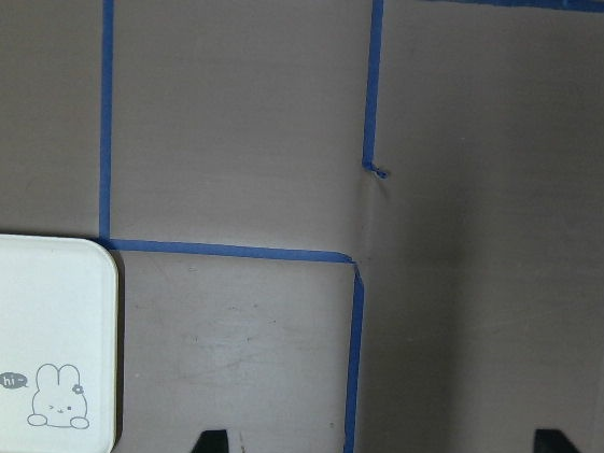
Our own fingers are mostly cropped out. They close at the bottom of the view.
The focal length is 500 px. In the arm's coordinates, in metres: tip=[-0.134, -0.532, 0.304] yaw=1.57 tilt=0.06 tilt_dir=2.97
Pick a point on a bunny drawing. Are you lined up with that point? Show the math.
Bunny drawing: at (58, 402)
Spot straight below the gripper: (359, 304)
Gap right in the picture ≈ -0.293 m
Gap up in the picture ≈ -0.090 m
Picture right, in the arm's axes = (cos(yaw), sin(yaw)) = (cos(1.57), sin(1.57)) = (0.001, 1.000)
Picture up, in the arm's axes = (-sin(yaw), cos(yaw)) = (-1.000, 0.001)
Move = gap right * picture right + gap up * picture up = -0.293 * (0.001, 1.000) + (-0.090) * (-1.000, 0.001) = (0.090, -0.293) m
Goal = tip + move = (-0.134, -0.532) + (0.090, -0.293) = (-0.044, -0.825) m
Distance to move = sqrt(0.090^2 + (-0.293)^2) = 0.307 m
Lined up (within 0.02 m)? 0.307 >= 0.02, so no
